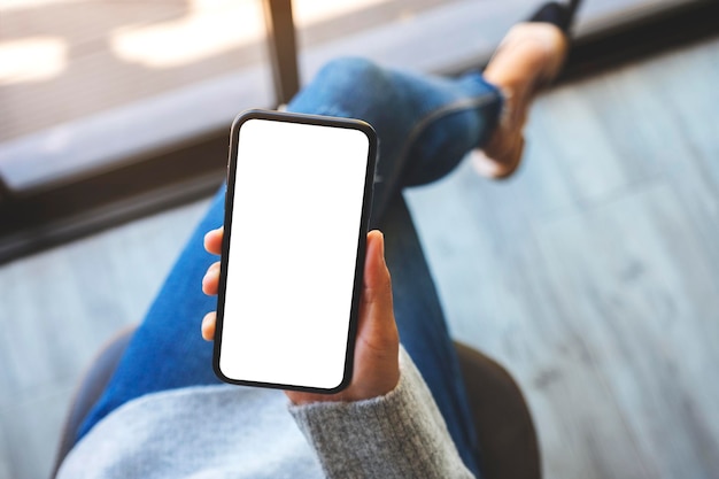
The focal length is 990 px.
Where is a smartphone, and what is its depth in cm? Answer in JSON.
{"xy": [293, 250], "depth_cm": 53.0}
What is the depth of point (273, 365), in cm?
53.8
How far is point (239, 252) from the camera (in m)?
0.528
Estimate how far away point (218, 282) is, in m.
0.528
